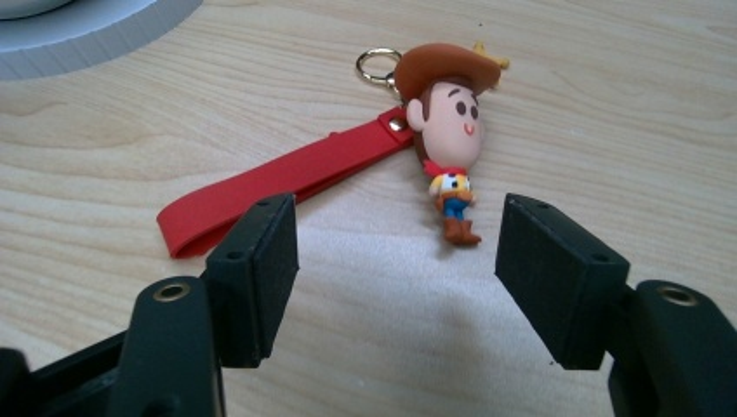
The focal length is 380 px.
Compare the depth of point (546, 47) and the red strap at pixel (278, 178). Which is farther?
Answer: point (546, 47)
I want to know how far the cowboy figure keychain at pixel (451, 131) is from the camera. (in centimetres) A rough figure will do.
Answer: 13 centimetres
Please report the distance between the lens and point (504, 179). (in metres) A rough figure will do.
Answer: 0.15 metres
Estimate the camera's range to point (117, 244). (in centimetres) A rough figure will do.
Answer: 14 centimetres
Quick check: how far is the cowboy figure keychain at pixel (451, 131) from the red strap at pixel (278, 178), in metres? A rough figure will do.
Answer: 0.06 metres
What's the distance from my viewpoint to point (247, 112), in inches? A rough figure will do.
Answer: 7 inches
